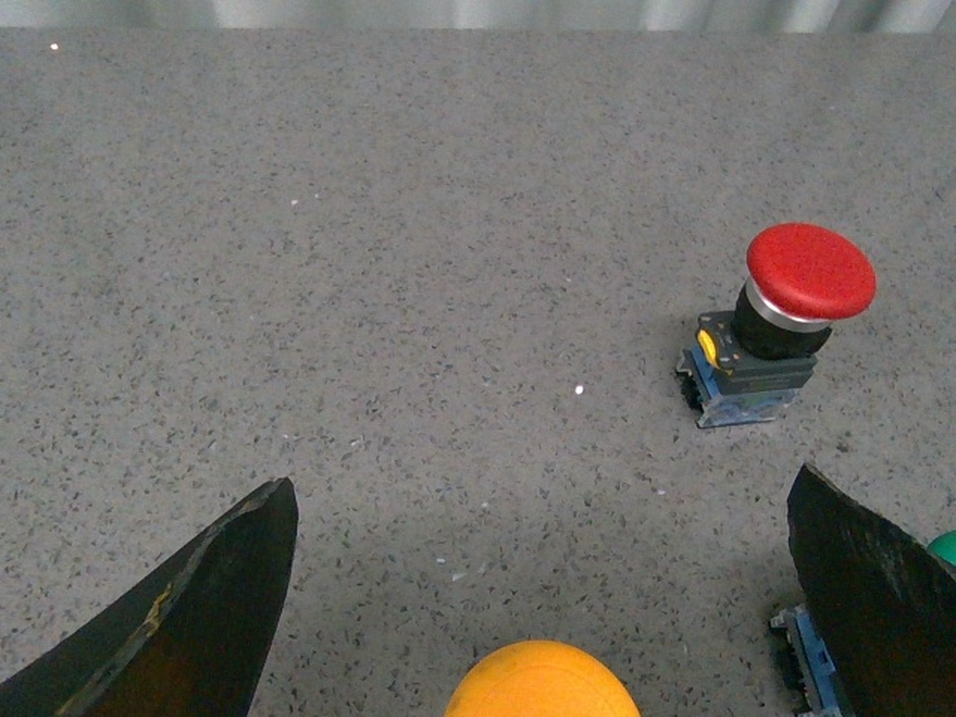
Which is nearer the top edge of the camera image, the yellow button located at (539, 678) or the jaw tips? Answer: The jaw tips.
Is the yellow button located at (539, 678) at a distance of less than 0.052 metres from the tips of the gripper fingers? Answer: Yes.
